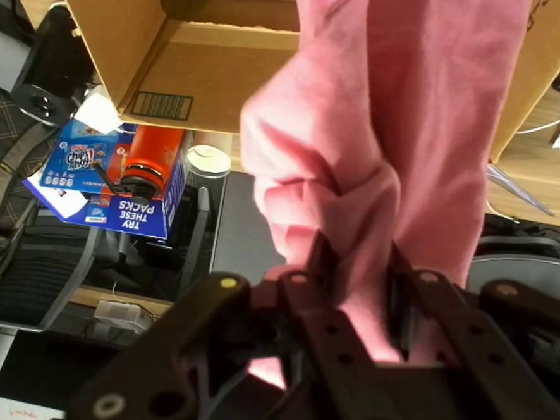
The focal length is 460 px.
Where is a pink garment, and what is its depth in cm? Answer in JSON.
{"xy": [378, 90], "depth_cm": 16.1}
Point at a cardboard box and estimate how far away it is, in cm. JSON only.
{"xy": [190, 25], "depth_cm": 65.6}
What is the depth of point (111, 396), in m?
0.084
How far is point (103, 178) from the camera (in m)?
0.784
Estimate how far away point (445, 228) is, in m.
0.164
